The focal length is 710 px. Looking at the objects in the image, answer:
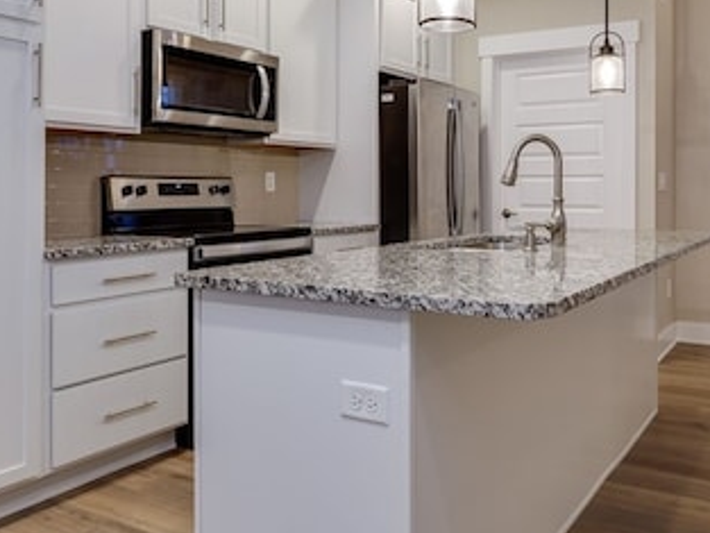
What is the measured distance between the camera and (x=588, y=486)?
2522mm

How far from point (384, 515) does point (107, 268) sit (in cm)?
170

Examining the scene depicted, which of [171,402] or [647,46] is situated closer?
[171,402]

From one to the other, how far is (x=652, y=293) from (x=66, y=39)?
2.72 metres

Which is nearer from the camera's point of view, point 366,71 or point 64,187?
point 64,187

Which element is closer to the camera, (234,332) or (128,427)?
(234,332)

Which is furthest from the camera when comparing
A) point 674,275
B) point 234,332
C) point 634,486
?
point 674,275

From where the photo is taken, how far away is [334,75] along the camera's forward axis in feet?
13.6

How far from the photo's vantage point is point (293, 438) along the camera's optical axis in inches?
64.8

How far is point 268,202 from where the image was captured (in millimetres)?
4258

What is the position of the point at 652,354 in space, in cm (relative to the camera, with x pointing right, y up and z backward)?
(143, -43, -334)

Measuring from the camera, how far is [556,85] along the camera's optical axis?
4551 mm

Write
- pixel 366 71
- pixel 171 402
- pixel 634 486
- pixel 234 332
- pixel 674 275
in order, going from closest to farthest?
pixel 234 332 < pixel 634 486 < pixel 171 402 < pixel 366 71 < pixel 674 275

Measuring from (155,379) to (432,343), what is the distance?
1.83 m

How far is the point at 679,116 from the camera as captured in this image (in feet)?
15.6

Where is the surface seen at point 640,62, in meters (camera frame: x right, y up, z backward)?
(1.79, 1.27, -4.15)

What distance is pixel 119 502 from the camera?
2.77m

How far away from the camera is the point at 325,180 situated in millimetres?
4328

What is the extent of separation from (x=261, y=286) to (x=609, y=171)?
339 centimetres

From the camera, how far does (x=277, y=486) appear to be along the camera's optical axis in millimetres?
1693

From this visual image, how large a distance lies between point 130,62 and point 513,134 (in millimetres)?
2609

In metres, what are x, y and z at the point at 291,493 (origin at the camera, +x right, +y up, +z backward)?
(-0.13, -0.49, -1.67)

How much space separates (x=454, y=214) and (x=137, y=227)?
6.32 ft
